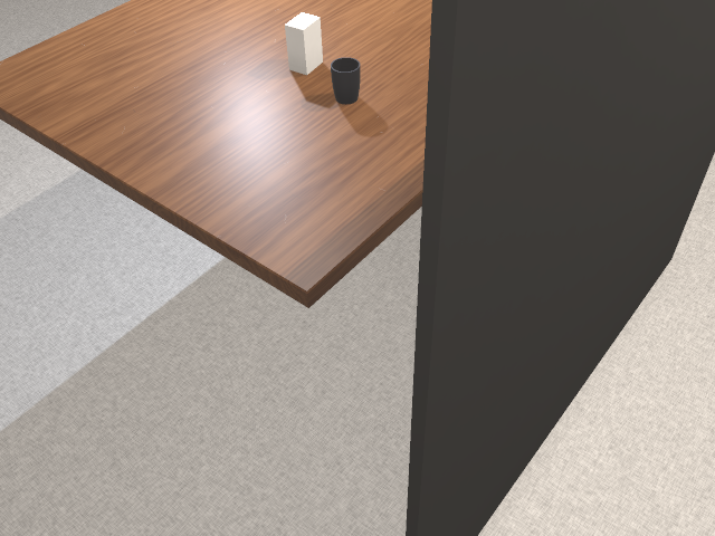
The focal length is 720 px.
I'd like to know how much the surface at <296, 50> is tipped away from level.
Approximately 90°
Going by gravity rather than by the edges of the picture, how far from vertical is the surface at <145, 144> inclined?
Approximately 90°
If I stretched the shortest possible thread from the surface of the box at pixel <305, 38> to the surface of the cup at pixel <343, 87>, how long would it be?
Approximately 7.5 cm
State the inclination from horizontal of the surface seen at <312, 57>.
Approximately 90°
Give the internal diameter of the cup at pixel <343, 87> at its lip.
Approximately 4.2 cm
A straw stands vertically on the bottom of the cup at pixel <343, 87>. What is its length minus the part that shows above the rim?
Approximately 5.7 cm
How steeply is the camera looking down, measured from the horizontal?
Approximately 46°
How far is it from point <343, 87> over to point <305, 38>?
Approximately 11.9 cm
